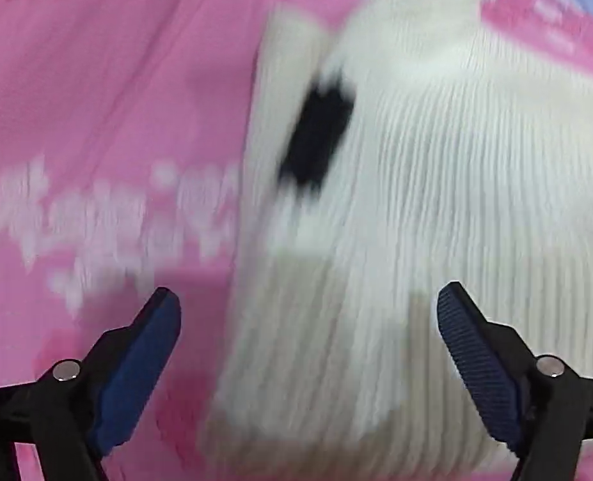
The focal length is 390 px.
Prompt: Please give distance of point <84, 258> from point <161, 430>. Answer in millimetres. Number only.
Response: 83

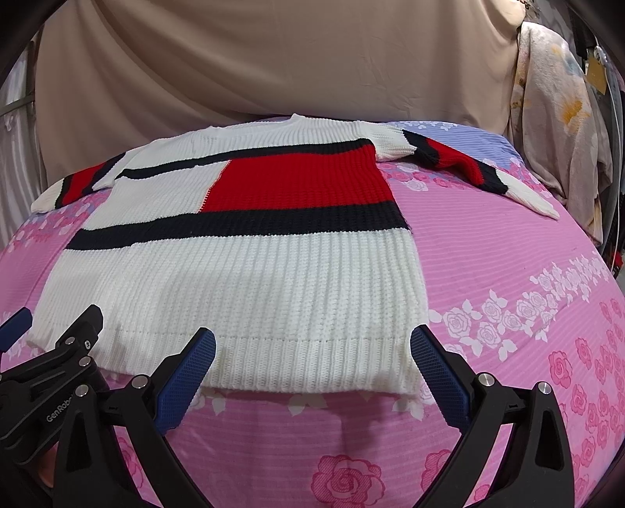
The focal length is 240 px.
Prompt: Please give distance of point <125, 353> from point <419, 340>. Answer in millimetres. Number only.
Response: 186

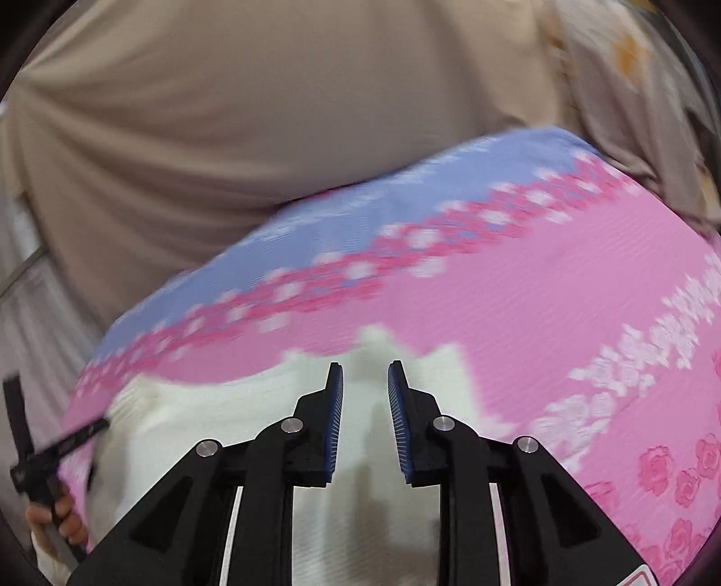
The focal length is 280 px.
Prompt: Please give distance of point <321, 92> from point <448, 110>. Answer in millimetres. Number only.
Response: 250

